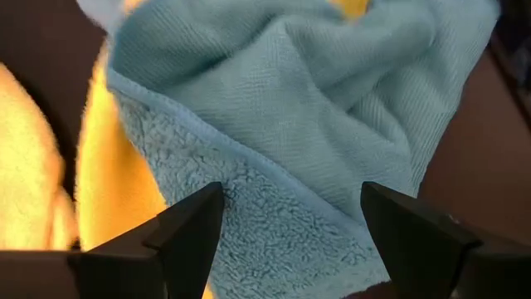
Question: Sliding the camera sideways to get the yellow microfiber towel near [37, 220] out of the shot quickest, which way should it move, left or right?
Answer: right

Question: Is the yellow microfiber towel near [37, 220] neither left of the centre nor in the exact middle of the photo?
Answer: no

